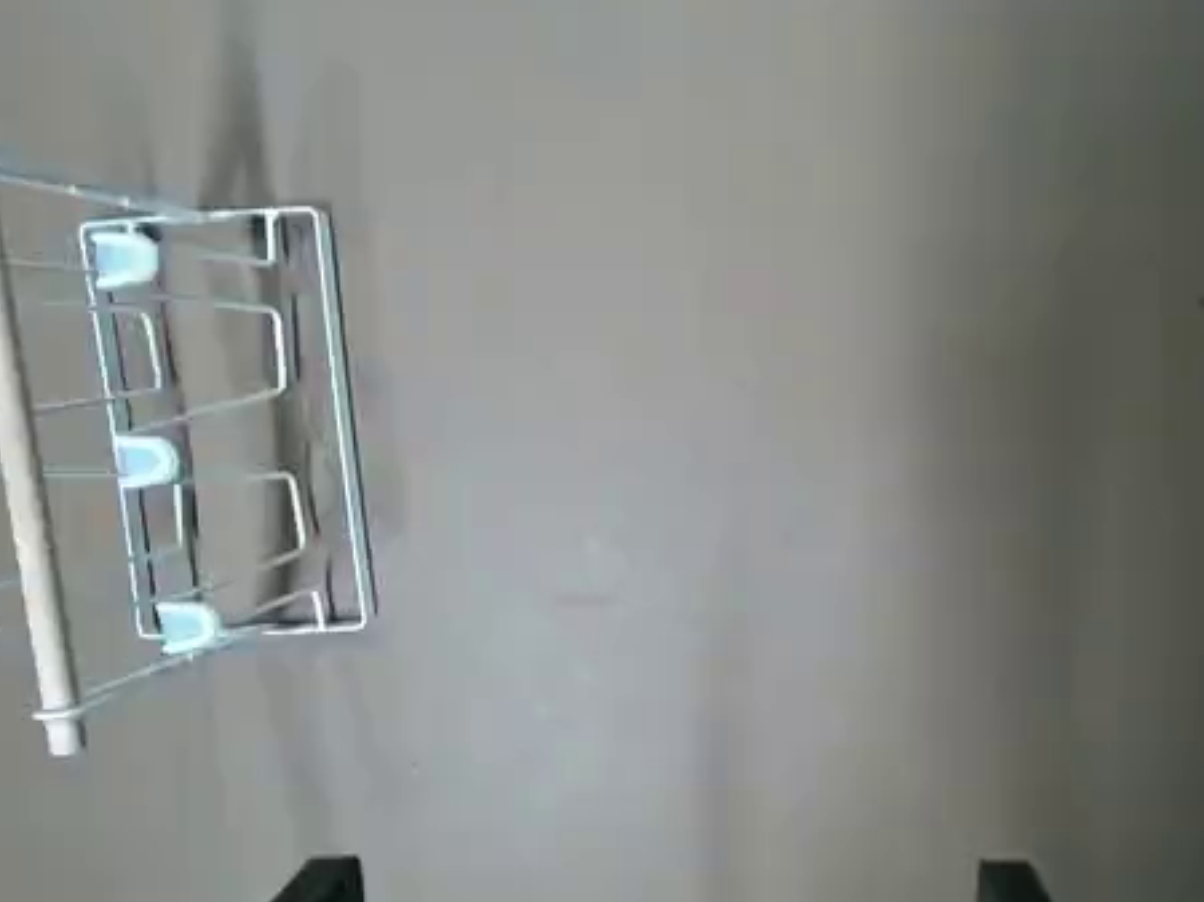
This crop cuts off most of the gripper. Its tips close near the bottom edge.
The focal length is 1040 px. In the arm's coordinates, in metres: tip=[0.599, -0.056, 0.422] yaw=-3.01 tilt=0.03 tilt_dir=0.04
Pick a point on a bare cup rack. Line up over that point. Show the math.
Bare cup rack: pixel (129, 244)
Where the gripper would land: (752, 539)
Offset right in the picture ≈ -0.247 m
Offset up in the picture ≈ 0.139 m
Picture right, in the arm's axes = (cos(yaw), sin(yaw)) = (cos(-3.01), sin(-3.01)) = (-0.991, -0.131)
Picture up, in the arm's axes = (-sin(yaw), cos(yaw)) = (0.131, -0.991)
Move = offset right * picture right + offset up * picture up = -0.247 * (-0.991, -0.131) + 0.139 * (0.131, -0.991) = (0.263, -0.105) m
Goal = tip + move = (0.599, -0.056) + (0.263, -0.105) = (0.862, -0.161) m
Length of the move = sqrt(0.263^2 + (-0.105)^2) = 0.283 m
Lined up before the move (within 0.02 m)? 0.283 >= 0.02, so no
